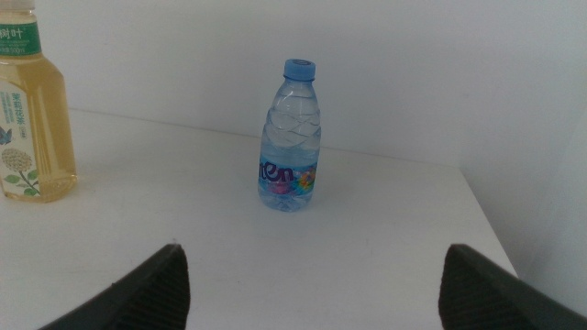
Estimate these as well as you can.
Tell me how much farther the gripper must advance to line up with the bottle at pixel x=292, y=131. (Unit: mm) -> 309 millimetres.
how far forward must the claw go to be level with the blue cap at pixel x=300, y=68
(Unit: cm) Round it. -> 31 centimetres.
